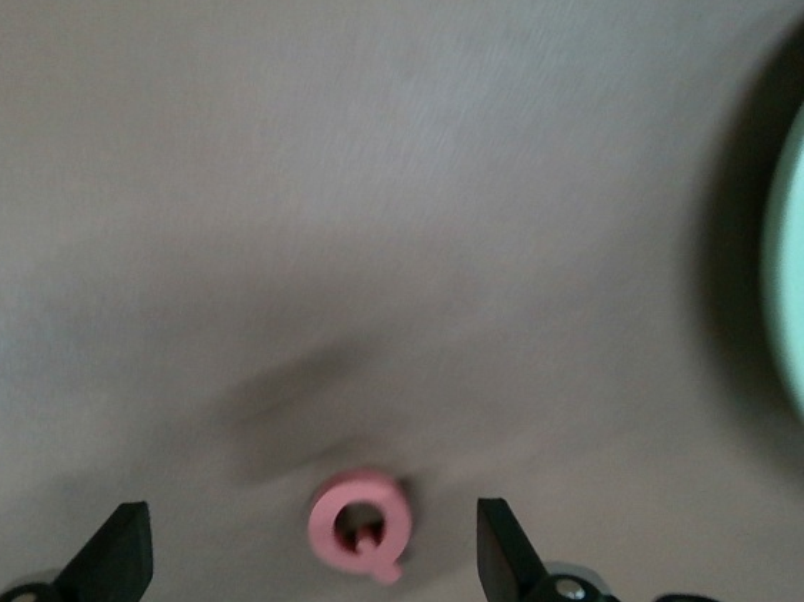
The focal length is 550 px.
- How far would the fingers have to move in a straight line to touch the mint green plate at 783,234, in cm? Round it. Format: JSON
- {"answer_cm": 15}
